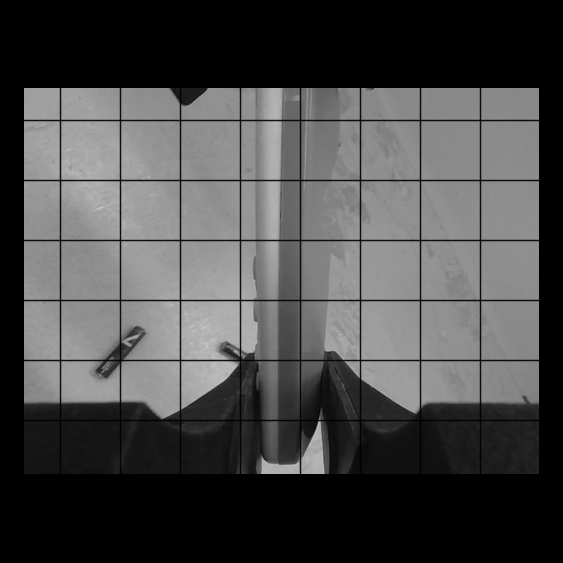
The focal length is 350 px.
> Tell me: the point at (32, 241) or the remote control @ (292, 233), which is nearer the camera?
It's the remote control @ (292, 233).
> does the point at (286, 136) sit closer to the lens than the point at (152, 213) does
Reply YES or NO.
YES.
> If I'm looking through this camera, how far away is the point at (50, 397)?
The point at (50, 397) sits about 241 mm away.
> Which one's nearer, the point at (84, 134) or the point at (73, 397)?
The point at (73, 397) is nearer.
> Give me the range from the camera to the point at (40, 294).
Approximately 250 mm.
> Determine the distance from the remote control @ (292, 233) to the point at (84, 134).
Just about 283 mm.
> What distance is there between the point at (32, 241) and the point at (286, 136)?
Roughly 250 mm.
